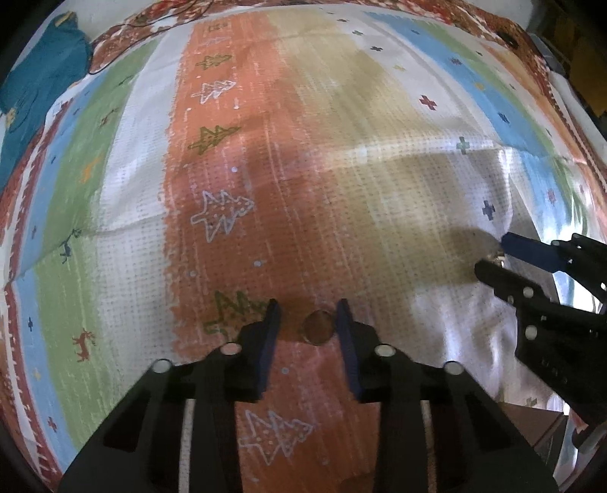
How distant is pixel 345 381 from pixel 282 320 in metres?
0.048

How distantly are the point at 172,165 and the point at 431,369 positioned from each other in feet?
0.626

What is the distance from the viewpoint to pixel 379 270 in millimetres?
126

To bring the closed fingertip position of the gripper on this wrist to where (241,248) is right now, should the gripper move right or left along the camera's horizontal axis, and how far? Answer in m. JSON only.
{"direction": "left", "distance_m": 0.037}

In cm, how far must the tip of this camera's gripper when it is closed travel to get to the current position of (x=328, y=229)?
4.8

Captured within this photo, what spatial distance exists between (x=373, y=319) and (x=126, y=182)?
198 millimetres

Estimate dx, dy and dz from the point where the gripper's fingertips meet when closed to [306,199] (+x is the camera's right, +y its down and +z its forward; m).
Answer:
(0.000, -0.065, 0.006)

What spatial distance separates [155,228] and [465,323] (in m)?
0.206

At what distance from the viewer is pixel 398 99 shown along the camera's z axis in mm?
160

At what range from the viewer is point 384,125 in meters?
0.149

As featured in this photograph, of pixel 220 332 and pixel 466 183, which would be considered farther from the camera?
pixel 466 183

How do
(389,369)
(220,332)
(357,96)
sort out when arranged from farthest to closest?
1. (357,96)
2. (220,332)
3. (389,369)

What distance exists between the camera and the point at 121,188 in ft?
0.436

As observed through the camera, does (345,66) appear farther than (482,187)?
Yes

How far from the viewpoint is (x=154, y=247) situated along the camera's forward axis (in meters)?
0.123

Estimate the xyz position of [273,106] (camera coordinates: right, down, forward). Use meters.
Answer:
(-0.026, -0.112, 0.156)

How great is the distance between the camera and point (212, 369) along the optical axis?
0.066 metres

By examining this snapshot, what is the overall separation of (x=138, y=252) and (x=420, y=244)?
177 millimetres

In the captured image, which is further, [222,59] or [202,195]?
[222,59]

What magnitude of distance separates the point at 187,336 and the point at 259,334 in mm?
53

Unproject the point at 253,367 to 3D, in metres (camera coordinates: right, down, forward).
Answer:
(-0.018, 0.040, 0.070)

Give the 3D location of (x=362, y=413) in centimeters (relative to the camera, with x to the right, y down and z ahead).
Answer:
(3.1, 9.1, 10.4)

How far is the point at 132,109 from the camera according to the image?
15.8cm

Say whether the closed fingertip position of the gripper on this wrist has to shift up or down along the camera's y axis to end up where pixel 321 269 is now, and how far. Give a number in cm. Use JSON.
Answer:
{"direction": "up", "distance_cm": 2.4}

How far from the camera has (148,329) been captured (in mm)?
108

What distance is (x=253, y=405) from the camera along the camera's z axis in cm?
10.1

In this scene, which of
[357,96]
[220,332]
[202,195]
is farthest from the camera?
[357,96]
